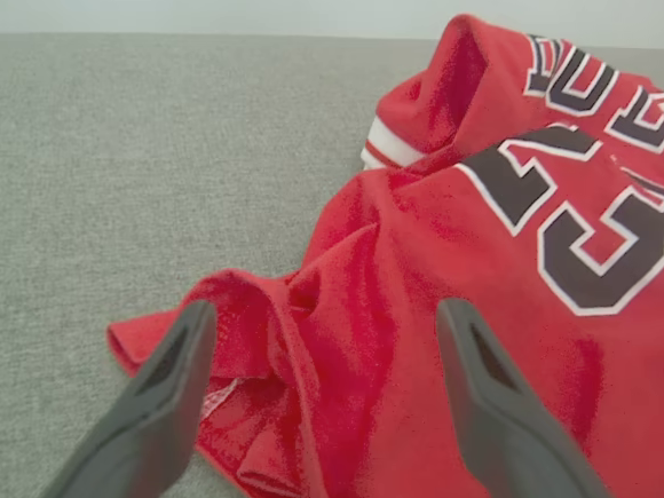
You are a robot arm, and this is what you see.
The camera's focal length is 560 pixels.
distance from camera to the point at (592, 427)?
around 0.169 m
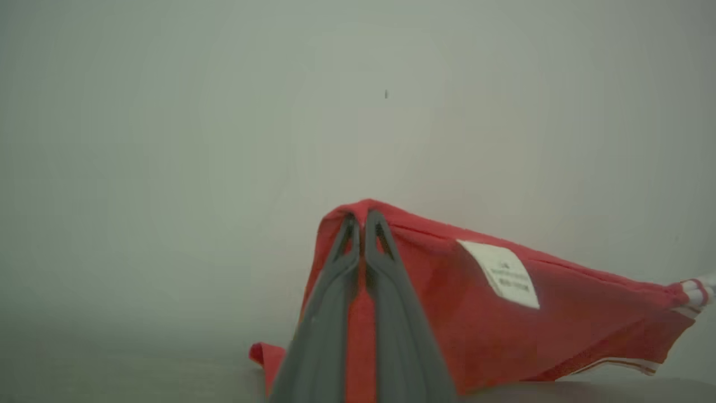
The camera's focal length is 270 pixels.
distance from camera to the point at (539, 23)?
around 0.302 m
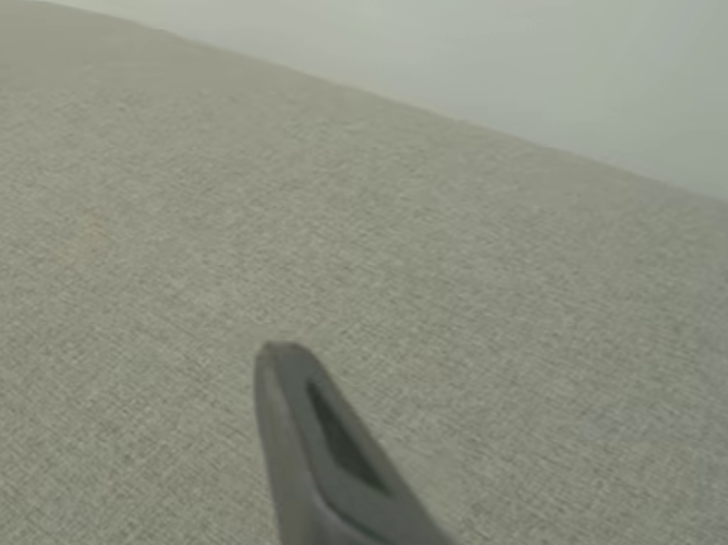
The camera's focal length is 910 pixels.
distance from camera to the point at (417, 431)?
around 0.245 m
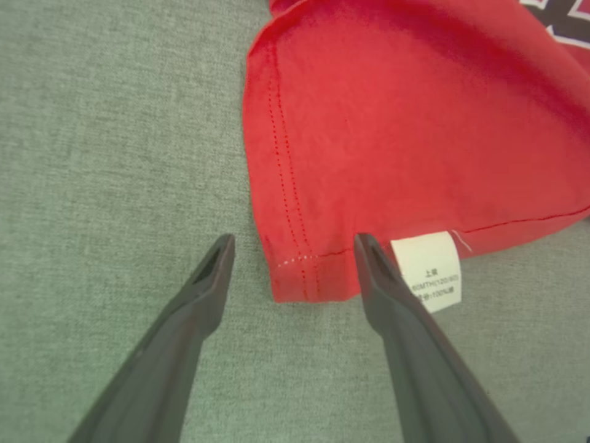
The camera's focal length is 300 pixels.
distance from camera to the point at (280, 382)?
around 0.119 m
